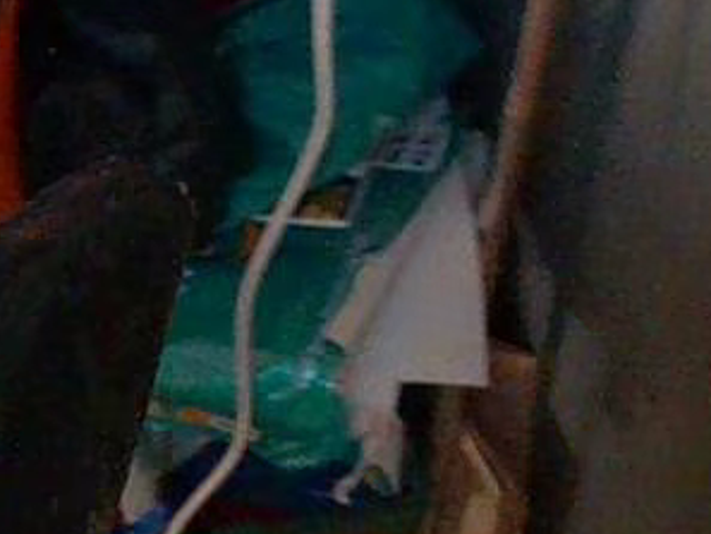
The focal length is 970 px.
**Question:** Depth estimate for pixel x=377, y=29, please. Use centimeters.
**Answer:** Approximately 67.3 cm.

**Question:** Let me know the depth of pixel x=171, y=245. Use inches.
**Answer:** Approximately 3.8 in.

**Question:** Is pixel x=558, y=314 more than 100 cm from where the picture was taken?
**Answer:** No.

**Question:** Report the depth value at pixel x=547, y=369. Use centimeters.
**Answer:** Approximately 78.4 cm.

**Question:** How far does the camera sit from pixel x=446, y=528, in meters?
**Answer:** Approximately 0.847 m.

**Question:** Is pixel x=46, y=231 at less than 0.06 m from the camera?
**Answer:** No.

